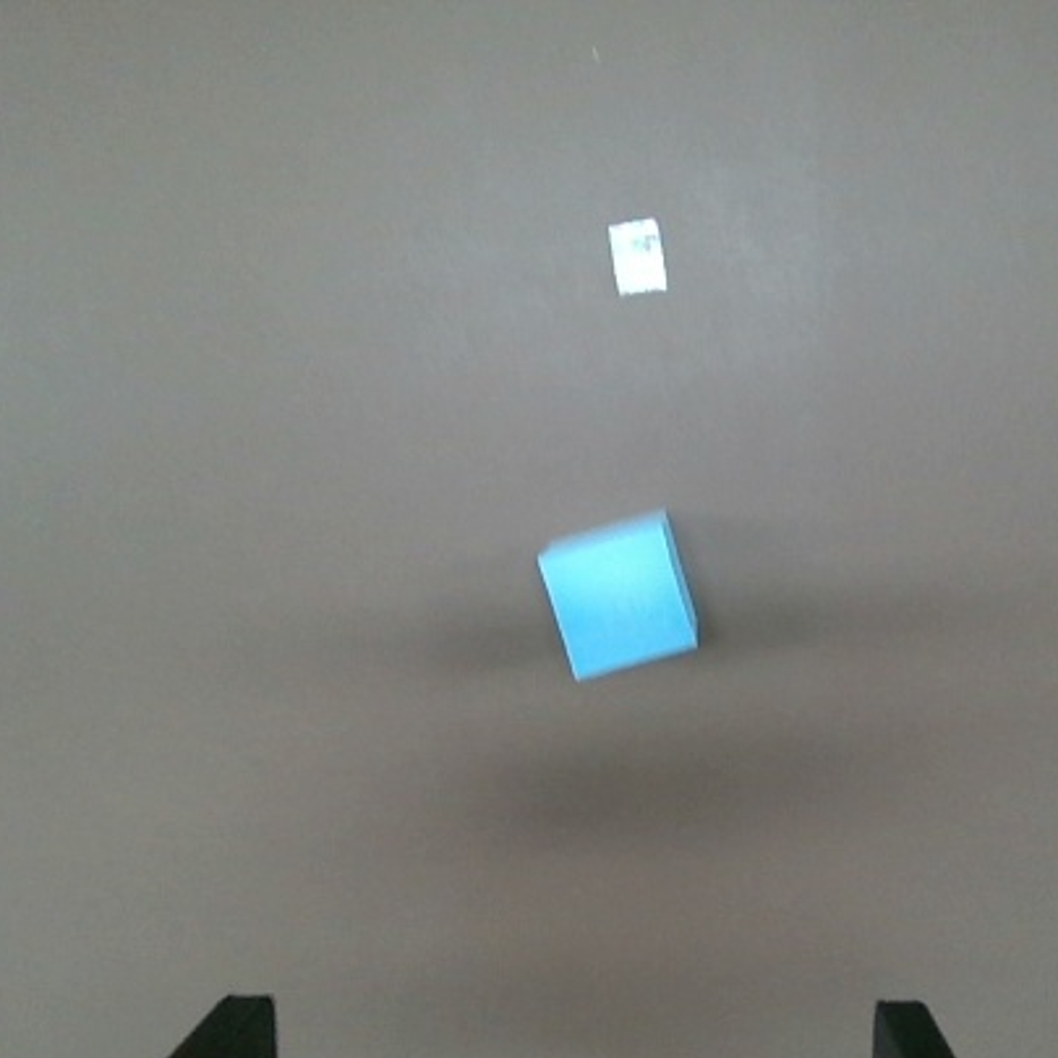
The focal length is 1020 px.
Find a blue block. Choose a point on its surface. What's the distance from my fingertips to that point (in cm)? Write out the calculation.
Where the fingertips would meet: pixel (579, 1021), depth ~ 16.4 cm
Blue block: pixel (615, 576), depth ~ 47.0 cm
Forward = object depth - fingertip depth = 47.0 - 16.4 = 30.6 cm
Right of the fingertips ~ -0.3 cm
Down from the fingertips ~ -9.1 cm
Straight-line distance = sqrt(forward**2 + right**2 + down**2) = sqrt(30.6**2 + (-0.3)**2 + (-9.1)**2) = 31.9 cm
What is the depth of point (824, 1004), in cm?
57.5
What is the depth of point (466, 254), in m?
0.49
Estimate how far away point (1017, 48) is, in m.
0.46
